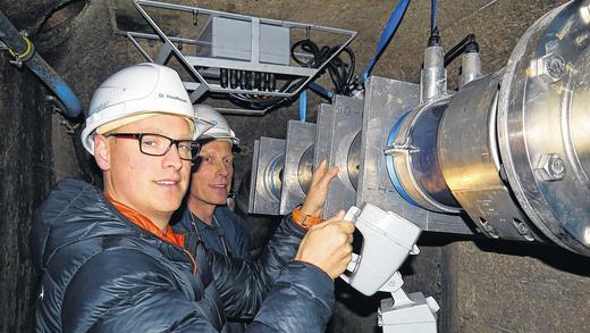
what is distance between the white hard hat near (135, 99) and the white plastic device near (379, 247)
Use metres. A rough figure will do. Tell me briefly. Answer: About 0.6m, straight-line.
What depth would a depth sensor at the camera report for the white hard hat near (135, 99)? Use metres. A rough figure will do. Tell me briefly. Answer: The white hard hat near (135, 99) sits about 1.6m away.
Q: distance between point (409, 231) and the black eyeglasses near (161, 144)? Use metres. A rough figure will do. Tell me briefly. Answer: Looks like 0.6m.
